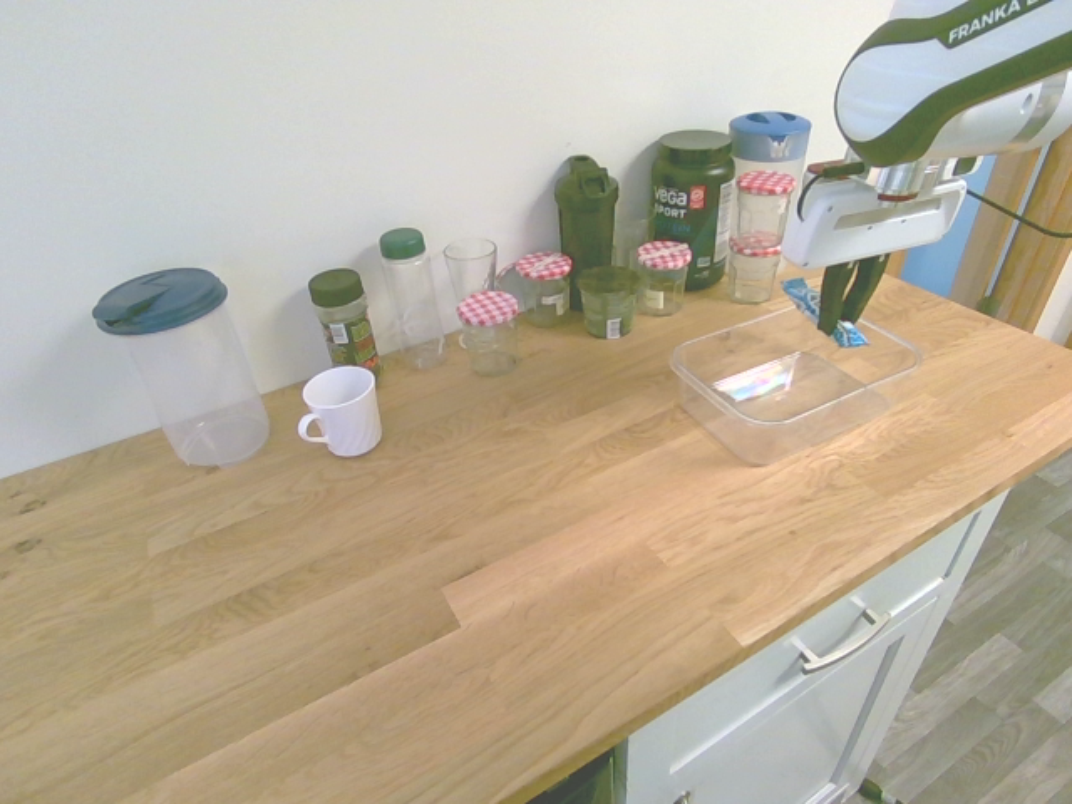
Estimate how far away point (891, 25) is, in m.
0.468
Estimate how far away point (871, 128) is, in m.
0.480
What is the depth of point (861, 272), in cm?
70.3
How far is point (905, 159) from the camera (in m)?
0.490
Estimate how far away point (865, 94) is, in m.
0.477
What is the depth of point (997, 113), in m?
0.467
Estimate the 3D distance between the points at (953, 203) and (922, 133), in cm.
25.9
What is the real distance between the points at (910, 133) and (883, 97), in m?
0.031
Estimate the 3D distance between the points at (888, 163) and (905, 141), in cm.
2.6
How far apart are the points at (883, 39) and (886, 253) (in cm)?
27.1
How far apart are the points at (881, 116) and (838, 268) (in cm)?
22.7
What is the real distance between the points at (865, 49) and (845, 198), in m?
0.153
